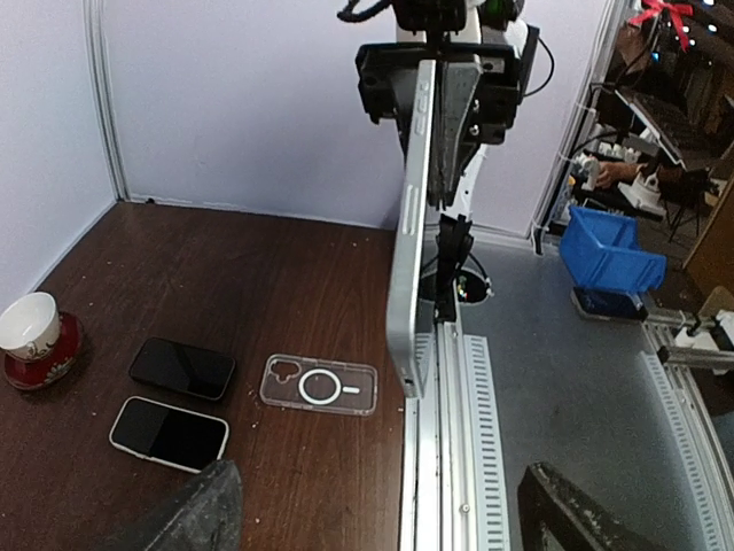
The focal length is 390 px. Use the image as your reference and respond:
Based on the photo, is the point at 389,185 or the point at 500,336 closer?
the point at 500,336

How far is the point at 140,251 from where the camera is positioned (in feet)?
2.148

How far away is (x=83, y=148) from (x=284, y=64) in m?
0.492

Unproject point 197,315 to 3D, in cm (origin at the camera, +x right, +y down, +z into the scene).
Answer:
(-28.1, 4.3, 56.2)

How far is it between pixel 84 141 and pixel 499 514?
1026 mm

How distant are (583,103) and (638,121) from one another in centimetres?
14.1

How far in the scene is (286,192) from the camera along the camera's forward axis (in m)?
0.824

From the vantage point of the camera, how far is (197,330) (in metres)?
0.542

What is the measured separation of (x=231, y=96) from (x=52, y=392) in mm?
629

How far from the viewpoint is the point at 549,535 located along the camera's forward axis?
0.251 ft

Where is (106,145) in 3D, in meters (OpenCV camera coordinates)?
(-0.650, -0.341, 0.728)

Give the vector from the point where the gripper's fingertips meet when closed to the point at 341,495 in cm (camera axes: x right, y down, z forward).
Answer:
(-4.2, 18.2, 30.1)

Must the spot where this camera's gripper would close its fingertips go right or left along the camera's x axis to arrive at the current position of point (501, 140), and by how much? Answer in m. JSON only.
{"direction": "right", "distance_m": 0.083}

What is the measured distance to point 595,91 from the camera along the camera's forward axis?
588mm

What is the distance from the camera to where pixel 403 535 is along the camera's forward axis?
0.365 metres

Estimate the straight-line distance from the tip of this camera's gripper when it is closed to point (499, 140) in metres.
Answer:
0.225

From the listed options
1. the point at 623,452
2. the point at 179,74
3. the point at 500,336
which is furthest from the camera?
the point at 179,74

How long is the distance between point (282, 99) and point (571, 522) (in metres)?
0.784

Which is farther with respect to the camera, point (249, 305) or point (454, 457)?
point (249, 305)

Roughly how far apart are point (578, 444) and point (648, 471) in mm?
132

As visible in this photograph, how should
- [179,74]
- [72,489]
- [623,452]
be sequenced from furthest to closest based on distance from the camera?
[179,74] > [623,452] > [72,489]

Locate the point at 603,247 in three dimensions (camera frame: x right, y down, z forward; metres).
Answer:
(0.436, -0.077, 0.655)

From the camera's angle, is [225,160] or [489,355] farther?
[225,160]

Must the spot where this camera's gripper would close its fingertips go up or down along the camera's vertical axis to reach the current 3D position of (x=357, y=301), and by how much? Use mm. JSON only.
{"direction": "up", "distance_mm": 30}

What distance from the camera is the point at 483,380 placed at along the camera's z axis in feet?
1.759

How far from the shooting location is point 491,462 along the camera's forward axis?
0.441 meters

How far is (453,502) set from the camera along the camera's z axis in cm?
39.9
